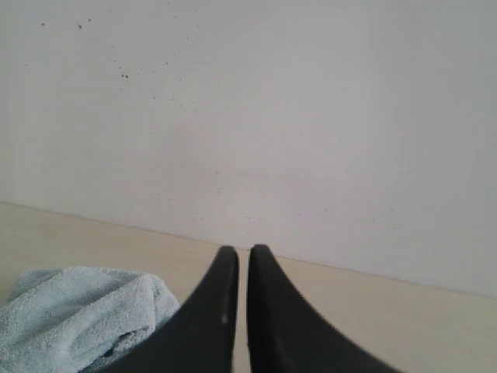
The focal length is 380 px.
- How far sideways must you move the gripper to be aligned with the towel at x=70, y=320? Round it.
- left by 16 centimetres
- Suppose you drive the end effector forward by 14 centimetres. Would you still come up short of the towel at x=70, y=320? (yes/no)
- yes
